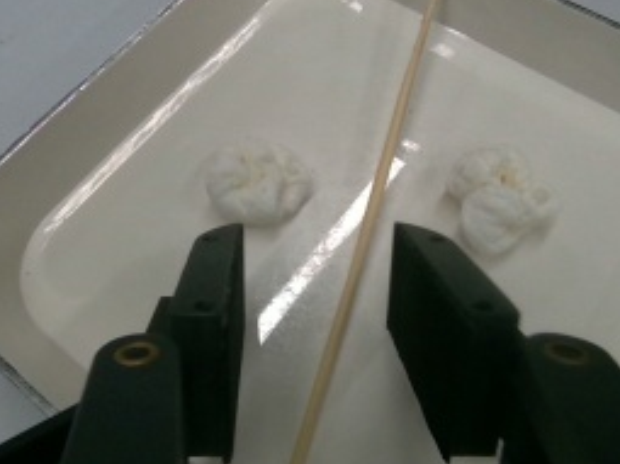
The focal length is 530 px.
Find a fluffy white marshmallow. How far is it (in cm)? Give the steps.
Position in the image: (256, 176)
Opposite edges: (207, 185), (312, 185)
Apparent span = 312 - 207 = 105 px
Real span ≈ 2.6 cm
Distance = focal length * real span / apparent span = 530 * 2.6 / 105 = 13.1 cm
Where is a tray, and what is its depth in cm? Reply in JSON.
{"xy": [268, 61], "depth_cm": 15.1}
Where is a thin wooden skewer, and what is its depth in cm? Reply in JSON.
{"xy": [329, 360], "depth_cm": 11.6}
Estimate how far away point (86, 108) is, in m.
0.129
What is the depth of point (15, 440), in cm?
6.0
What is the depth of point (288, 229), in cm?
12.9
